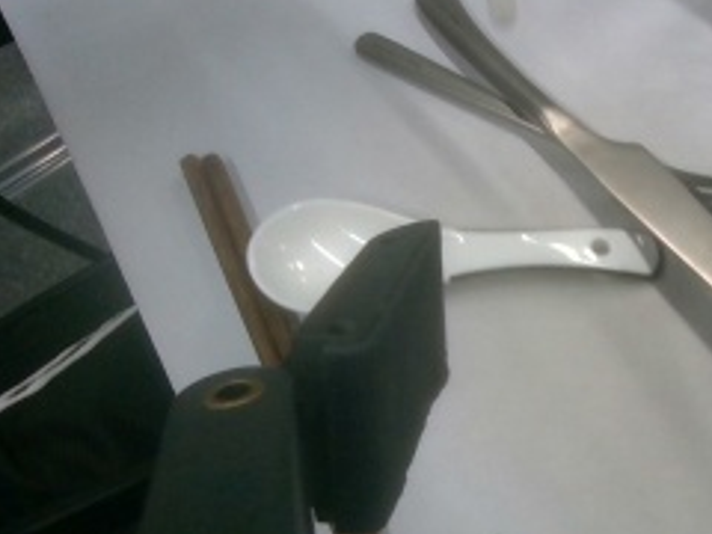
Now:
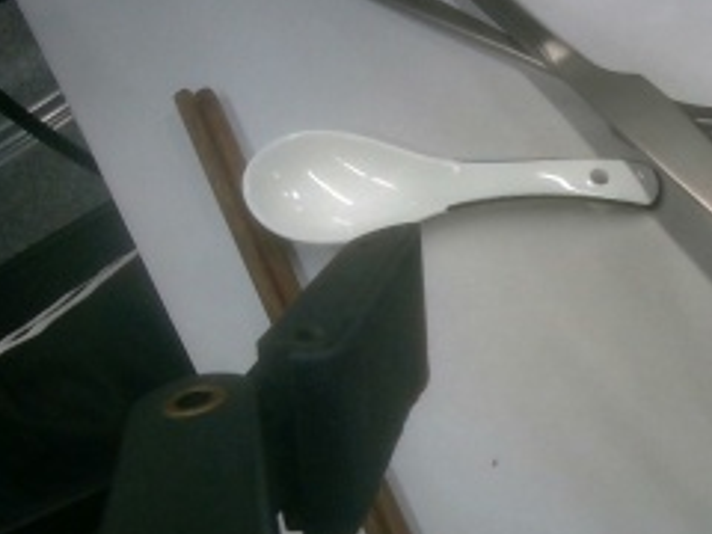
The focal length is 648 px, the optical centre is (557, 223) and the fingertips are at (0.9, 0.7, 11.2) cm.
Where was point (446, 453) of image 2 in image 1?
[450, 529]
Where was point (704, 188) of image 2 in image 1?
[701, 257]
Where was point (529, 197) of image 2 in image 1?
[532, 267]
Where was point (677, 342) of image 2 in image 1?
[678, 415]
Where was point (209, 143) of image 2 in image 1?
[214, 210]
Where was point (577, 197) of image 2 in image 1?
[579, 267]
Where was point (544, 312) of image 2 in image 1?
[547, 384]
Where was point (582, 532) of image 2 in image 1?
out of view
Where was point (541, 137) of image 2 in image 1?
[543, 207]
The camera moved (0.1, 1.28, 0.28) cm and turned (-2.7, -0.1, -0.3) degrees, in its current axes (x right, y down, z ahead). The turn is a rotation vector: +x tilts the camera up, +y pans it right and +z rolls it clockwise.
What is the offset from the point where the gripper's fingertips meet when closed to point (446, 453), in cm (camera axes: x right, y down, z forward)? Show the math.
In image 1: (450, 529)
Lens distortion: small
Corrected for the turn = (450, 529) rotated by (2.7, 0.1, 0.3) degrees = (452, 492)
Shift in y = 492 - 453 = 39 px
Pixels from centre = 492 - 223 = 269 px
Depth = (focal length * move down - pixels from centre * move ahead) / shift = (648 * 1.28 - 269 * 0.28) / 39 = (829.44 - 75.32) / 39 = 754.12 / 39 = 19.3 cm
Right of the camera = (x - centre x) * depth / focal length = (446 - 557) * 19.3 / 648 = -3.3 cm
Down from the camera = (y - centre y) * depth / focal length = (453 - 223) * 19.3 / 648 = 6.9 cm
From the fingertips = (right, down, depth) - fingertips = (-3.3, 6.9, 19.3) - (0.9, 0.7, 11.2) = (-4.2, 6.2, 8.1) cm
Between the fingers? no
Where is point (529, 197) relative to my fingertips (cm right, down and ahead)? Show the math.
In image 1: (532, 267)
Lens distortion: small
Corrected for the turn = (532, 267) rotated by (2.7, 0.1, 0.3) degrees = (533, 236)
Shift in y = 236 - 197 = 39 px
Pixels from centre = 236 - 223 = 13 px
Depth = (focal length * move down - pixels from centre * move ahead) / shift = (648 * 1.28 - 13 * 0.28) / 39 = (829.44 - 3.64) / 39 = 825.8 / 39 = 21.2 cm
Right of the camera = (x - centre x) * depth / focal length = (529 - 557) * 21.2 / 648 = -0.9 cm
Down from the camera = (y - centre y) * depth / focal length = (197 - 223) * 21.2 / 648 = -0.9 cm
From the fingertips = (right, down, depth) - fingertips = (-0.9, -0.9, 21.2) - (0.9, 0.7, 11.2) = (-1.8, -1.6, 10.0) cm
Between the fingers? no
